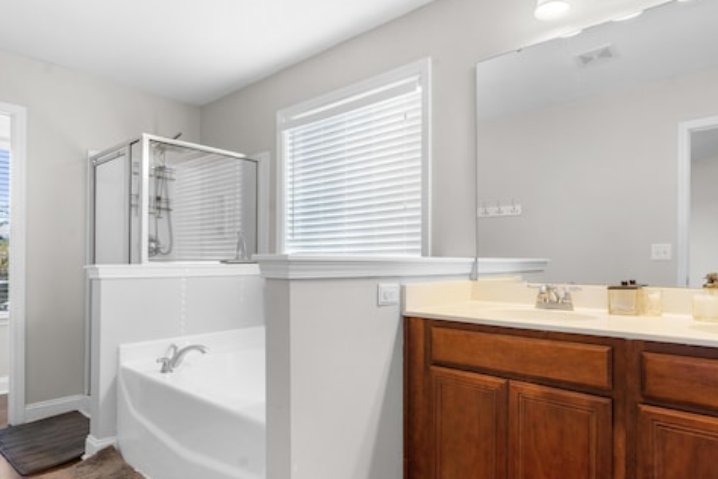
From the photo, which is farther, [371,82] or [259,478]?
[371,82]

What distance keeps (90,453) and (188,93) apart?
9.02 feet

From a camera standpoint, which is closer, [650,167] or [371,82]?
[650,167]

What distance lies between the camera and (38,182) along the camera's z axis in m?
3.28

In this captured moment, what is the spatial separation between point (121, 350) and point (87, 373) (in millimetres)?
1092

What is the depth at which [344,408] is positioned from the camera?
5.08ft

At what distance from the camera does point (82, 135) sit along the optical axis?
138 inches

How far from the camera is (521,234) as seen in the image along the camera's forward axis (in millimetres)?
2112

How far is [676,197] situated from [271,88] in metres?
2.75

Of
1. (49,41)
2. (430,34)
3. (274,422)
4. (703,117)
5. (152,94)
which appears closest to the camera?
(274,422)

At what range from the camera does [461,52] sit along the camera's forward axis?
2.41 metres

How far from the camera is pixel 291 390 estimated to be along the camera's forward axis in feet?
4.51

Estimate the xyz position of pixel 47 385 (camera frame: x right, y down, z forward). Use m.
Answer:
(-2.18, 1.03, 3.24)

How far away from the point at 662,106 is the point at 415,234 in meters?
1.27

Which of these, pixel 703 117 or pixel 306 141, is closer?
pixel 703 117

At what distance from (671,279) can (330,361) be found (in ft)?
4.31

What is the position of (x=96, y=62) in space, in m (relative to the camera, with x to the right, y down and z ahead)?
(-1.84, -1.23, 3.35)

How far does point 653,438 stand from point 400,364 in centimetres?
86

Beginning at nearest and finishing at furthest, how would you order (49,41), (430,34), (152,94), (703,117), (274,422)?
(274,422) < (703,117) < (430,34) < (49,41) < (152,94)

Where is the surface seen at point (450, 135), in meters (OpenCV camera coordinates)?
(0.48, -0.53, 2.43)

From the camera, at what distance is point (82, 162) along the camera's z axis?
11.5ft

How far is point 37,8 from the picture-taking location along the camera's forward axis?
2.67 meters

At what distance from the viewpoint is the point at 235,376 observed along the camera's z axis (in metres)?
2.81
